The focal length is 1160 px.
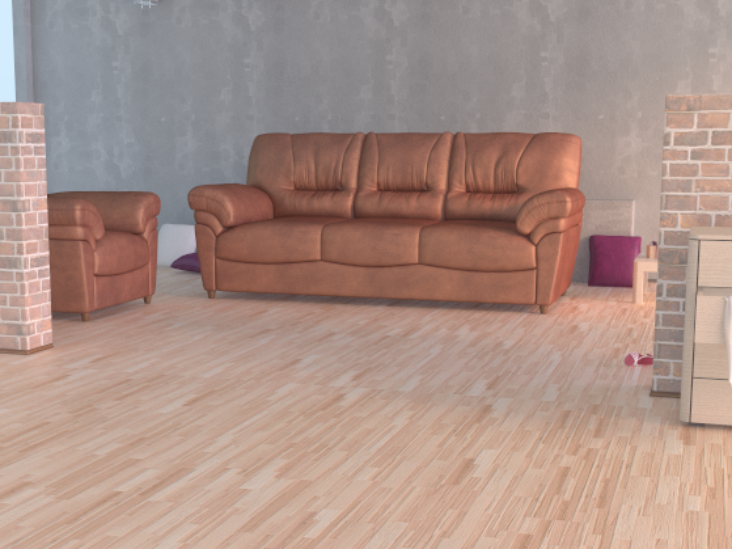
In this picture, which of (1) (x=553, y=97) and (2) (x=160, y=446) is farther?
(1) (x=553, y=97)

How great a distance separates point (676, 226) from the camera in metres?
4.09

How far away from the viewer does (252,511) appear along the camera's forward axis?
280cm

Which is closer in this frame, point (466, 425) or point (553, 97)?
point (466, 425)

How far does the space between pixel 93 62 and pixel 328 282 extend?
10.8ft

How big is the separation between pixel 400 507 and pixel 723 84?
17.7ft

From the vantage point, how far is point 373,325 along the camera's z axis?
18.9ft

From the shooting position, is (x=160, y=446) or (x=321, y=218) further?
(x=321, y=218)

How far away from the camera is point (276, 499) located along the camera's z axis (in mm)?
2897

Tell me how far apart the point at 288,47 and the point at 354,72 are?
1.69 ft

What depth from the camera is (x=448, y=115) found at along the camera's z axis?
7.97 metres

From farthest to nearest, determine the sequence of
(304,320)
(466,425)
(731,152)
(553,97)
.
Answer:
(553,97) → (304,320) → (731,152) → (466,425)

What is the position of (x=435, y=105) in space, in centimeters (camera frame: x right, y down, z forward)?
(47, -115, 799)

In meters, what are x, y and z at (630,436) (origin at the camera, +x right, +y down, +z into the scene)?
(0.81, 0.50, 3.58)

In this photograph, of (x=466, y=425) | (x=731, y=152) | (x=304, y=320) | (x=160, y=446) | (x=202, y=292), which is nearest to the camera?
(x=160, y=446)

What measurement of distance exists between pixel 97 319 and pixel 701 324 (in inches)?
134

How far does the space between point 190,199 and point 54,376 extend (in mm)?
2393

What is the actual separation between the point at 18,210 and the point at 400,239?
2.23 meters

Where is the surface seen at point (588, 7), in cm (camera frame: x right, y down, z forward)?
(143, -172, 764)

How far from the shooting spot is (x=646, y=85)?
24.9ft

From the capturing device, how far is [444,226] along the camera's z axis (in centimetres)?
635

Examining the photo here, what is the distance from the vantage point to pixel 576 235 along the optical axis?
266 inches

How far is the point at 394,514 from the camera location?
2.79 metres
